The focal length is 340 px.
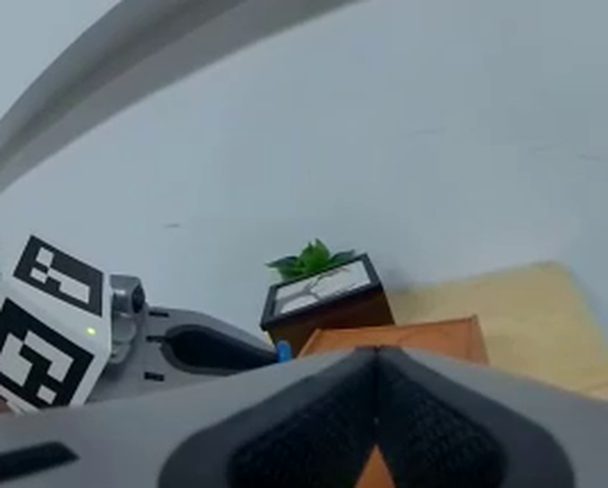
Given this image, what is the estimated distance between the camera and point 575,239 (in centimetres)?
53.0

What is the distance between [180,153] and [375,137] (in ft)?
1.715

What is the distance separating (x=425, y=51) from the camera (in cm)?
52.6

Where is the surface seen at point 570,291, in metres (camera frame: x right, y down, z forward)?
(0.435, 0.097, 0.467)

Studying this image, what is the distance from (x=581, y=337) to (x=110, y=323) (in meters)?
0.524

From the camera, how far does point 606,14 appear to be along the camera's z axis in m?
0.354

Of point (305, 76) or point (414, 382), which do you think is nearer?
point (414, 382)

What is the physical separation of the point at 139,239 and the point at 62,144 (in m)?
0.494

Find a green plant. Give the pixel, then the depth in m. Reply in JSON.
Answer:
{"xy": [309, 259], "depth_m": 0.746}

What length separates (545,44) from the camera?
16.81 inches

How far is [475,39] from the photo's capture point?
1.570 feet

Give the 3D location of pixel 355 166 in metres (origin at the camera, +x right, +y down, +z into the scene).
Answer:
(0.101, -0.155, 0.673)

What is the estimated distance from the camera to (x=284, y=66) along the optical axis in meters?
0.658

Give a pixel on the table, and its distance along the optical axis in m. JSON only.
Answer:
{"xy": [547, 307], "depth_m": 0.465}

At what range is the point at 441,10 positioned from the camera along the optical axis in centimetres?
48.4

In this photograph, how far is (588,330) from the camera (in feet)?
1.243

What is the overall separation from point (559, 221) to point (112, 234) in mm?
1289

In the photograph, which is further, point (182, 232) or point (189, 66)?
point (182, 232)
